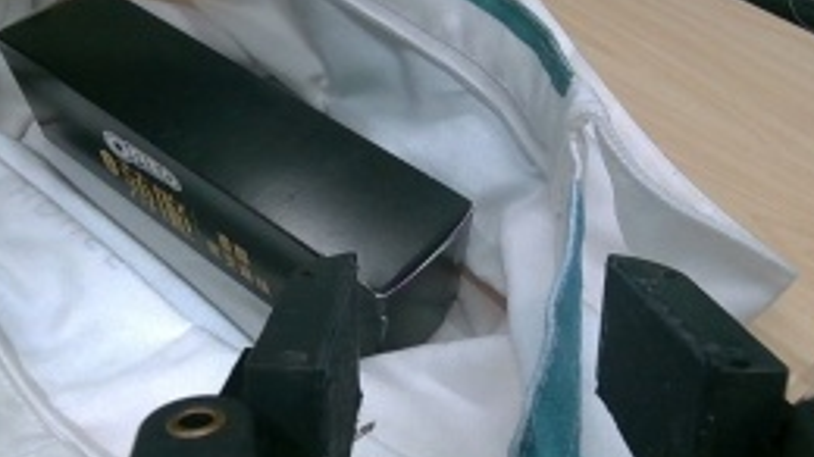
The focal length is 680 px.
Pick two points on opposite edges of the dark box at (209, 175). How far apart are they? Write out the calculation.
True span ≈ 19.0 cm
Edge pixels: (5, 52), (441, 315)
Span in pixels = √((441 - 5)² + (315 - 52)²) = 509 px
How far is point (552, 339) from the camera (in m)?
0.131
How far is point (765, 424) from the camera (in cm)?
7.2
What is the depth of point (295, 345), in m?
0.077
